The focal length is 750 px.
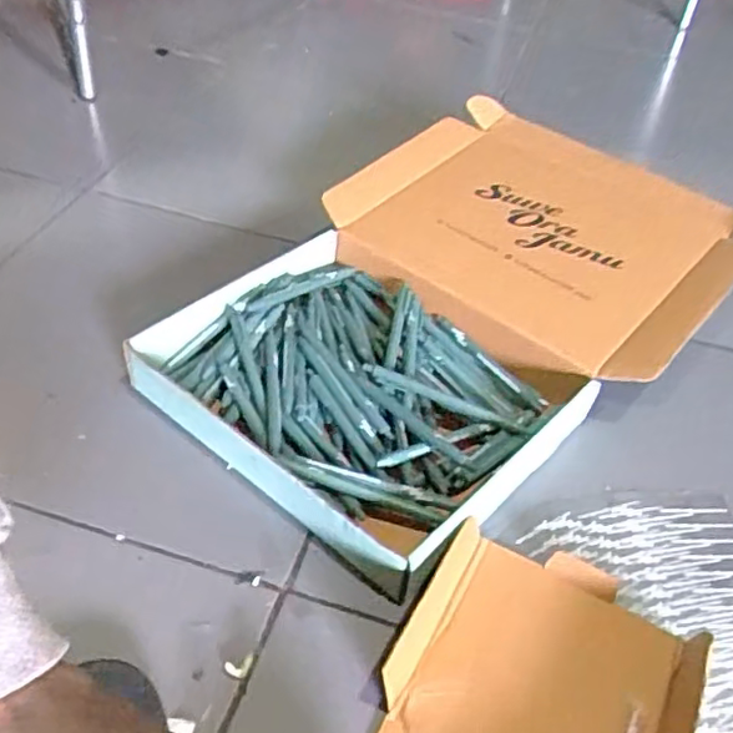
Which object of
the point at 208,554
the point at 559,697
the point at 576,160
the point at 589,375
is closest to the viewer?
the point at 559,697

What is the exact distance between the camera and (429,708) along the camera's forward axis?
0.45 m

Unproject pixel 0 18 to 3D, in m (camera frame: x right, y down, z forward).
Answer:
(-0.509, -0.484, 1.062)

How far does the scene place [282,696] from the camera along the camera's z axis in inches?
18.19

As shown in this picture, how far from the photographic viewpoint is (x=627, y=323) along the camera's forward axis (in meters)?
0.65

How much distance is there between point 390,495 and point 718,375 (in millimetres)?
336

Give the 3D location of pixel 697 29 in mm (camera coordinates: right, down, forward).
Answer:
(602, -613, 1378)

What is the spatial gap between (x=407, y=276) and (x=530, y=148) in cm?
22.6

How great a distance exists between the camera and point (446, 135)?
82.8 cm

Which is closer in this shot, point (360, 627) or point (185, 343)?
point (360, 627)

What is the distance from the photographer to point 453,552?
49.9 cm

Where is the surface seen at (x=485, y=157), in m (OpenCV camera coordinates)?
(0.126, -0.221, 0.801)

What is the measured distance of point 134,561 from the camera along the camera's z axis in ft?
1.72

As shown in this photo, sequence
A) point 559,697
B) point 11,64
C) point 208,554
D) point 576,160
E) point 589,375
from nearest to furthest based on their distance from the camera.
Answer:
1. point 559,697
2. point 208,554
3. point 589,375
4. point 576,160
5. point 11,64

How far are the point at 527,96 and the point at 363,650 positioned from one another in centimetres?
126.7

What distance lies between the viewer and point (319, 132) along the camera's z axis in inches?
51.76

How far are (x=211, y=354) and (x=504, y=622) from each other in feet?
1.04

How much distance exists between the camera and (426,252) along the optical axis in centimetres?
71.8

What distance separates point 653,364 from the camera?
60.7 cm

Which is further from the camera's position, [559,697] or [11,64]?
[11,64]

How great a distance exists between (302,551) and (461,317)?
26.6 cm

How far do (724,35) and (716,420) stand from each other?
1.03 m

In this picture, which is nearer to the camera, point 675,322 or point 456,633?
point 456,633
